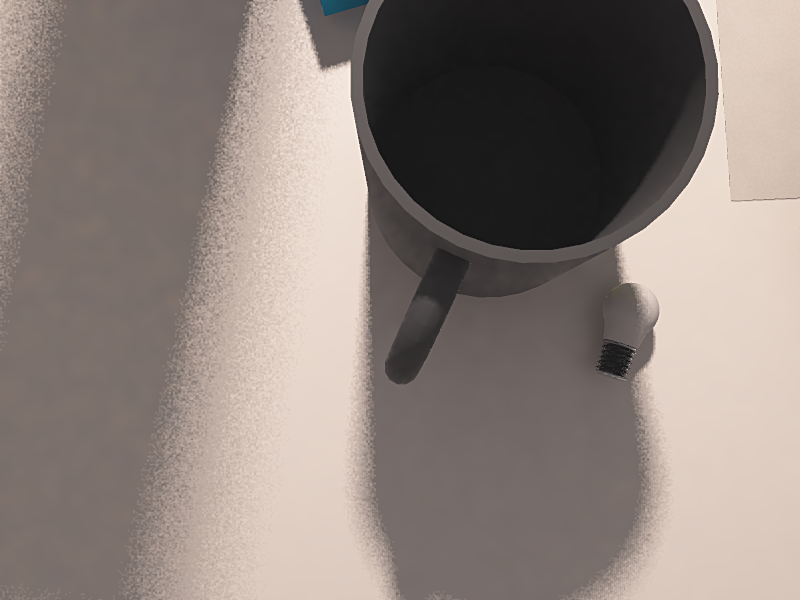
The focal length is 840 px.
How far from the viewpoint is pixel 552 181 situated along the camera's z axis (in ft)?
0.999

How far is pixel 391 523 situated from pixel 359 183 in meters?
0.124

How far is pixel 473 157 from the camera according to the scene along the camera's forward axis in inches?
12.01

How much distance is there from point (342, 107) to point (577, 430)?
5.75 inches

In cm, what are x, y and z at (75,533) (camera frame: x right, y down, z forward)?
(-11.6, 8.3, 30.0)

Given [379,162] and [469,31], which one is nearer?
[379,162]

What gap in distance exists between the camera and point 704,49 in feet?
0.657

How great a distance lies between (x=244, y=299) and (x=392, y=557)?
107 millimetres

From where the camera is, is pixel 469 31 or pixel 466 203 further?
pixel 466 203

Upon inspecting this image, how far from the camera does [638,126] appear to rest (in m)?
0.256

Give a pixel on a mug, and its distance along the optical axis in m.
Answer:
(522, 138), 0.306 m

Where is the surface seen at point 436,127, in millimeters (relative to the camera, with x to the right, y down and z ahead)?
(13, -63, 306)

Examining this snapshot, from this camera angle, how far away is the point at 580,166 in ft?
1.000

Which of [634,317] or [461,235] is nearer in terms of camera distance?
[461,235]

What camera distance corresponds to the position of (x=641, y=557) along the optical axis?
0.981ft

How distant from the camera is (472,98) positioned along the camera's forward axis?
307mm

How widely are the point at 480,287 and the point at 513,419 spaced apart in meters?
0.060

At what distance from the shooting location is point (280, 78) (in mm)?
311
